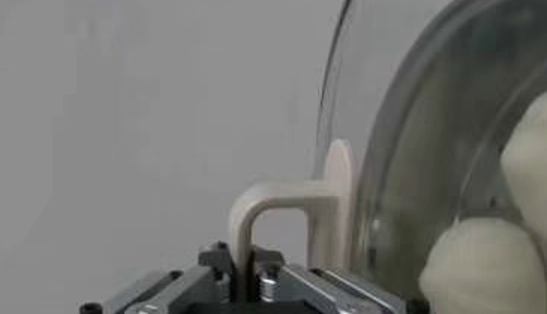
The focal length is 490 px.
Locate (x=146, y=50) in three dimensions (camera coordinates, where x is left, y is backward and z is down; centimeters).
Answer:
(13.5, -50.4, -11.3)

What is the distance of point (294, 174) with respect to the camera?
539 mm

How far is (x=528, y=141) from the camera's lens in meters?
0.217

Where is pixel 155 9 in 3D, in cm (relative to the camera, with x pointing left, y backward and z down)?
(12.5, -50.0, -15.5)

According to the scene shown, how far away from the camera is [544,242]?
277 millimetres

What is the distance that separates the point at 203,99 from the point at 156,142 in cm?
6.8

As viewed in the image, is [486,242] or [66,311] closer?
[486,242]

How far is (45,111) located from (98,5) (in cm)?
12.5

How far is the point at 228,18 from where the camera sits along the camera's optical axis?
511 mm

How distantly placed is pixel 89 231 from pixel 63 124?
11.7cm

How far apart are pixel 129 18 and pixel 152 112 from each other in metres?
0.102

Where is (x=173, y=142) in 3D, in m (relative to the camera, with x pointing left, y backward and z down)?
(0.108, -0.517, -0.015)

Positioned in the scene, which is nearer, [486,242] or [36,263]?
[486,242]

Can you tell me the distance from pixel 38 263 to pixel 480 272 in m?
0.434

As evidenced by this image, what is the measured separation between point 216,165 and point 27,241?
220 mm

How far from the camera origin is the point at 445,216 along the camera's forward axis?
358mm

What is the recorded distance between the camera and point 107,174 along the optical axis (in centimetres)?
51.0

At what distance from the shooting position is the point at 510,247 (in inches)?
10.86

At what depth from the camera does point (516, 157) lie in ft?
0.725

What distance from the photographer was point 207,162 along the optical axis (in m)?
0.524
